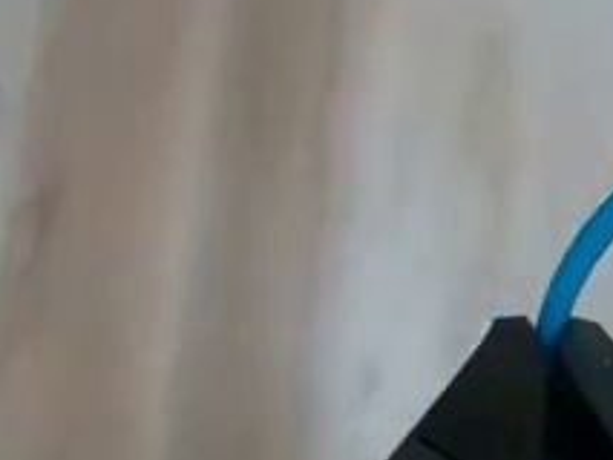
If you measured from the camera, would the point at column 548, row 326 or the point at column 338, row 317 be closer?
the point at column 548, row 326
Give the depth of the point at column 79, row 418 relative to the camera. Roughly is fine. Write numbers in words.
two hundred thirty-six millimetres
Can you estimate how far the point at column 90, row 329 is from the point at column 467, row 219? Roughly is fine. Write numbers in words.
one hundred four millimetres
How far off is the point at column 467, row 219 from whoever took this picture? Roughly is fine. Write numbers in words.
two hundred sixty-three millimetres
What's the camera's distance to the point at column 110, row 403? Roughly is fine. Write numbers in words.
two hundred thirty-eight millimetres
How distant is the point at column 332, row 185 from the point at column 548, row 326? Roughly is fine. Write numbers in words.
one hundred sixty-two millimetres
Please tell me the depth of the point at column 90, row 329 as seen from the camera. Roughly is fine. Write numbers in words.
two hundred forty-one millimetres
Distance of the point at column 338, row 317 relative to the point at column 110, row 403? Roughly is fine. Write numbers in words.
sixty millimetres
